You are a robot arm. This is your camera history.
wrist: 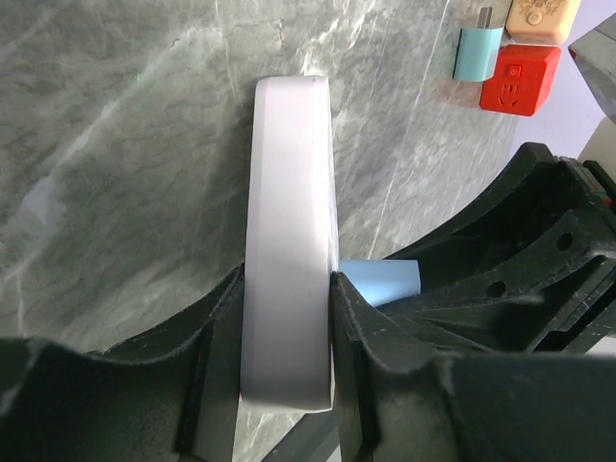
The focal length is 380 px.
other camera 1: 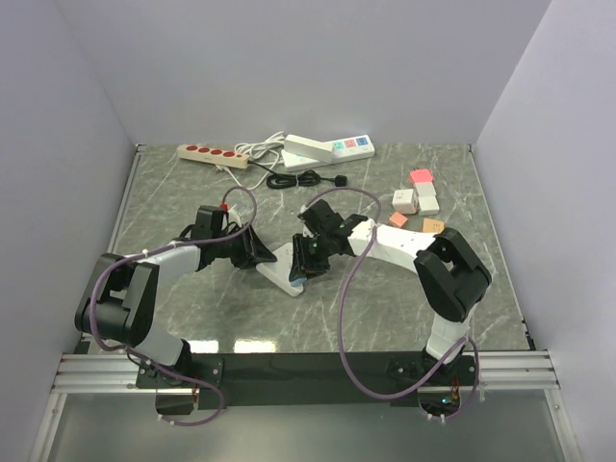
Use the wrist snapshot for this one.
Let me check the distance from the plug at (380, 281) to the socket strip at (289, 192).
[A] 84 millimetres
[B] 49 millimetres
A

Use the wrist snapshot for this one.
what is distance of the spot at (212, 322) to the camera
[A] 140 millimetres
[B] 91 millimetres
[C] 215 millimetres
B

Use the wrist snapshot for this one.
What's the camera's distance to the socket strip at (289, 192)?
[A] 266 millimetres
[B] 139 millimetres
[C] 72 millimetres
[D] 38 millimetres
B

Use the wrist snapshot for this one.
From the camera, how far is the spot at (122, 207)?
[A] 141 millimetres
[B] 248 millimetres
A

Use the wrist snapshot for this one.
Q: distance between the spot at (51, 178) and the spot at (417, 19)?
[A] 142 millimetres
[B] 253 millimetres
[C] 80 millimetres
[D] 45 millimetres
B

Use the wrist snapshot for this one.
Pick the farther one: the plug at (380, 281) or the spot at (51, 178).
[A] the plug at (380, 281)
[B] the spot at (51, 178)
A

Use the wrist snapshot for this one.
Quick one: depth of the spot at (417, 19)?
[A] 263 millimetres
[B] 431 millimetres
A

